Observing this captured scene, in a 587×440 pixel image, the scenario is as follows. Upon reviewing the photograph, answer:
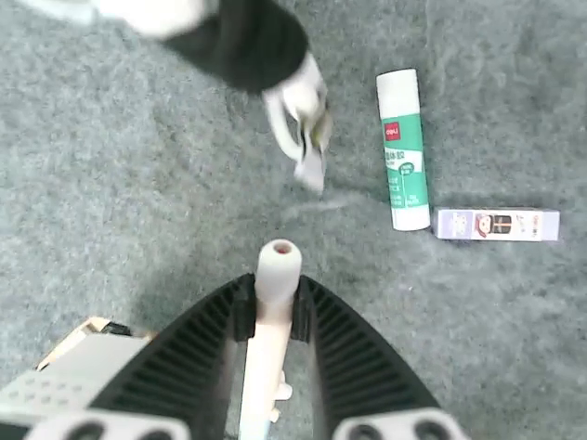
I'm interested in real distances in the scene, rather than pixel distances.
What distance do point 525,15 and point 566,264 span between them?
0.134m

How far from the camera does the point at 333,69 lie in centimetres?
22.8

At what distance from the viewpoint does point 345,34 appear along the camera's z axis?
22.3 centimetres

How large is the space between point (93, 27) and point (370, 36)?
164 millimetres

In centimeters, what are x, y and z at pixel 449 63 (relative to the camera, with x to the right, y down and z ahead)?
(8.1, -8.1, 21.8)

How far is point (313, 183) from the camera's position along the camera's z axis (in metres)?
0.244

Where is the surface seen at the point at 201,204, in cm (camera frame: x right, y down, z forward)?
(-5.7, -0.9, 26.0)

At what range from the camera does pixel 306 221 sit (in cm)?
25.0

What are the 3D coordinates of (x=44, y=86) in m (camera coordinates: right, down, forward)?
(-0.155, -0.083, 0.264)

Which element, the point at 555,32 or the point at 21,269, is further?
the point at 21,269

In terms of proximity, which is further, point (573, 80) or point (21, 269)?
point (21, 269)

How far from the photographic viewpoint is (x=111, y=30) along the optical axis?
0.251 metres

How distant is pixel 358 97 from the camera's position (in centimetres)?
22.9

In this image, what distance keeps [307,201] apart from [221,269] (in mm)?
72

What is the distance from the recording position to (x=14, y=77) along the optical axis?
0.265 m

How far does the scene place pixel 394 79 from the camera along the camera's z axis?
8.08 inches

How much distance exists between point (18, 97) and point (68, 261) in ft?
0.356

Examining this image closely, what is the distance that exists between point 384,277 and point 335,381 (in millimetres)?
165

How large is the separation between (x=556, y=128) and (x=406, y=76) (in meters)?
0.085

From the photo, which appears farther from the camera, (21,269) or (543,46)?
(21,269)

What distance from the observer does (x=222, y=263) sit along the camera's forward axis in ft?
0.873
